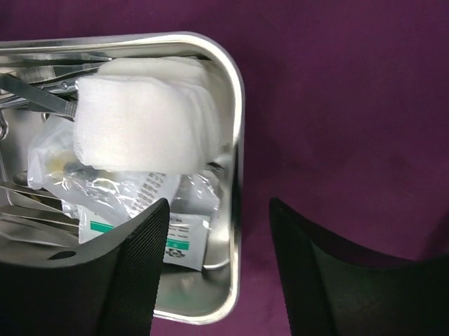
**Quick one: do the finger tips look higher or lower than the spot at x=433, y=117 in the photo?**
In the photo, the finger tips appear lower than the spot at x=433, y=117.

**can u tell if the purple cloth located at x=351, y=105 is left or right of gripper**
From what I can see, right.

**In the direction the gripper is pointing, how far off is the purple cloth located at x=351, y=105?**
3.9 centimeters in the pointing direction.

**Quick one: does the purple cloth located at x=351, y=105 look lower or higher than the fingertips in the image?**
In the image, the purple cloth located at x=351, y=105 appears higher than the fingertips.

